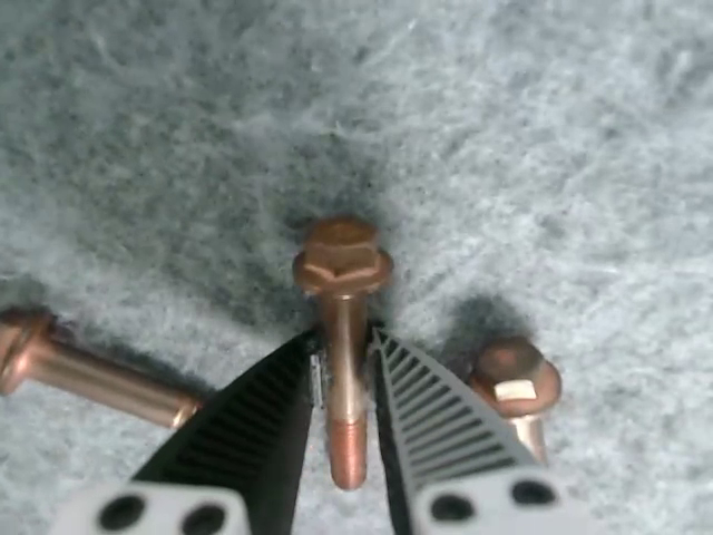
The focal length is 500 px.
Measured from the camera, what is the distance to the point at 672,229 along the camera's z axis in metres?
0.091

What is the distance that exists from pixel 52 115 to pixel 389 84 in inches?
2.34

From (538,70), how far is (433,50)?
1.7 centimetres

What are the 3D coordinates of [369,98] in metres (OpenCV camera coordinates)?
(0.002, -0.028, 0.085)

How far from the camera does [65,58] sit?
84mm

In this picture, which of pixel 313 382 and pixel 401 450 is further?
pixel 313 382

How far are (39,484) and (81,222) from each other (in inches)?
3.27

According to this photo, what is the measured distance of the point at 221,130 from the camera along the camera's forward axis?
9.0 centimetres

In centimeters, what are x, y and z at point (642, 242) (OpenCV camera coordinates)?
(5.2, -0.5, 9.3)

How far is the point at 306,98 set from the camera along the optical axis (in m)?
0.085

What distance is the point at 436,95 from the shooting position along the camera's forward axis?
8.3 centimetres

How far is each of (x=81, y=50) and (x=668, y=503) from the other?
15.9 cm

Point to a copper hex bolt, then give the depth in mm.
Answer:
[342, 268], 90 mm

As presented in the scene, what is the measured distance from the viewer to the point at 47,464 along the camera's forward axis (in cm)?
13.2

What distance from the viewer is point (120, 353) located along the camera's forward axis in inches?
4.44

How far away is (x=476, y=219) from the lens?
93 millimetres

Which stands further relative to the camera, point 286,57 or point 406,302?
point 406,302
